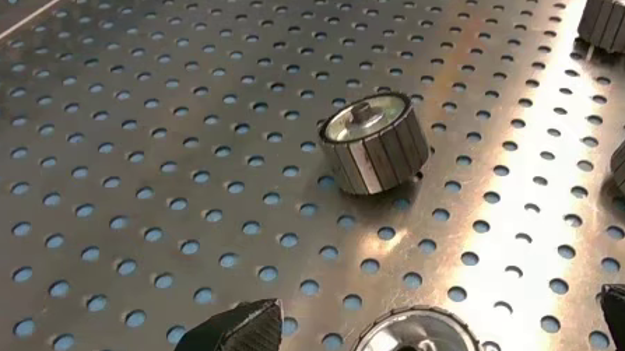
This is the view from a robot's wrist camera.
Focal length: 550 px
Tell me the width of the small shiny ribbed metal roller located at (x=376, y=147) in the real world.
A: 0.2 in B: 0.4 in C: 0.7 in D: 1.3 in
D
